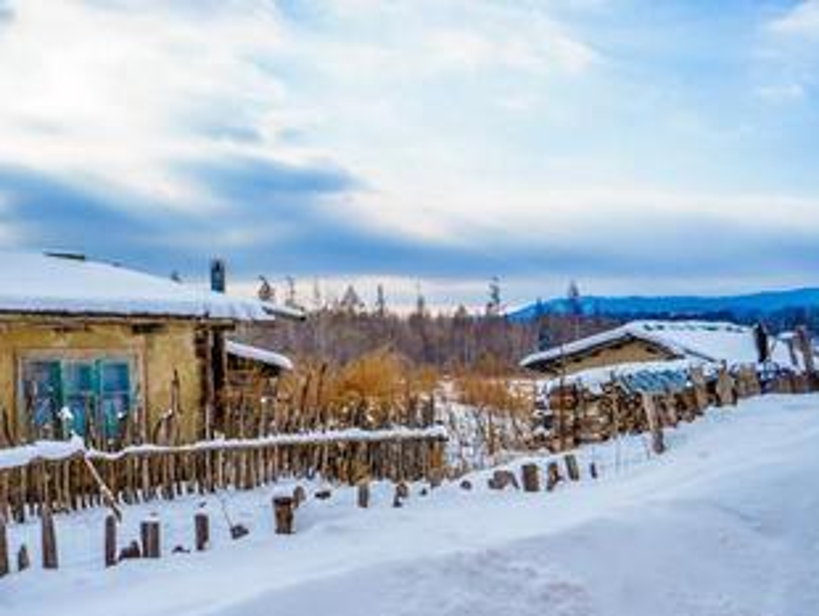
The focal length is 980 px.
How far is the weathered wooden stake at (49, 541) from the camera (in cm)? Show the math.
Endpoints: (47, 507), (50, 569)
True span ≈ 35.5 cm
Apparent span = √((50 - 47)² + (569 - 507)²) = 62 px
Depth = focal length · true span / apparent span = 980 · 35.5 / 62 = 561.1 cm
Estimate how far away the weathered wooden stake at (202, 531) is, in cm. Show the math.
Endpoints: (201, 511), (202, 551)
True span ≈ 23.9 cm
Apparent span = √((202 - 201)² + (551 - 511)²) = 40 px
Depth = focal length · true span / apparent span = 980 · 23.9 / 40 = 585.5 cm
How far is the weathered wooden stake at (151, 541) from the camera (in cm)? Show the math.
Endpoints: (150, 518), (151, 558)
True span ≈ 22.2 cm
Apparent span = √((151 - 150)² + (558 - 518)²) = 40 px
Depth = focal length · true span / apparent span = 980 · 22.2 / 40 = 543.9 cm
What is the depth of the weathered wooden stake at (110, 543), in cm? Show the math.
Endpoints: (110, 514), (110, 566)
True span ≈ 29.8 cm
Apparent span = 566 - 514 = 52 px
Depth = focal length · true span / apparent span = 980 · 29.8 / 52 = 561.6 cm
